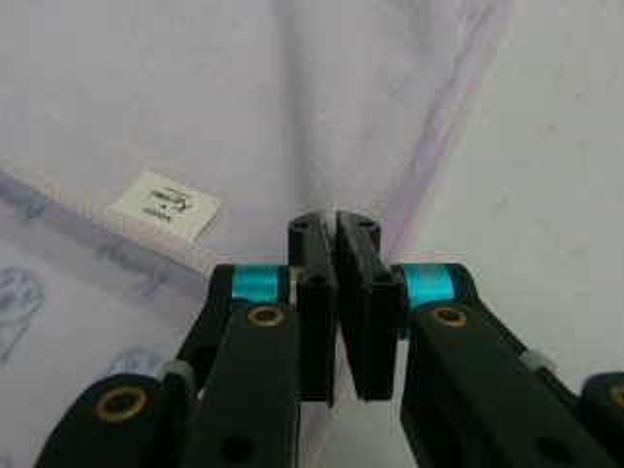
Depth reading at the point at x=591, y=69?
Options: 28.8cm | 11.1cm | 17.9cm | 46.5cm
17.9cm
How far away from the viewer does the hem at pixel x=396, y=192 sit?
Options: 14.1cm | 8.4cm
14.1cm
Tell me if the small white label at pixel x=164, y=205 is nearer to the camera than 25cm.
Options: No | Yes
Yes
